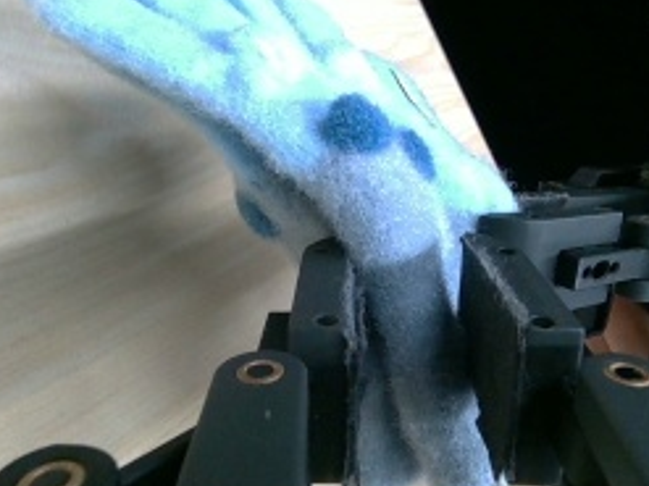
Prompt: Tell me the distance from the viewpoint to the surface at <637, 313>.
Response: 18.3 centimetres

Prompt: Measure the straight-line distance from the surface at <216, 256> to the surface at <637, 313>.
Response: 13.8 centimetres

Prompt: I want the one farther from the camera, the surface at <316, 290> or the surface at <64, 350>.
Response: The surface at <64, 350>

Prompt: is the surface at <558, 355> further away than 10 centimetres from cam
True or false?
Response: False

Prompt: Which is farther out, the surface at <403, 56> or the surface at <216, 256>?
Response: The surface at <403, 56>

Prompt: Tell me how far into the scene the surface at <174, 248> sits, measured from the camera.
Response: 16.5 centimetres

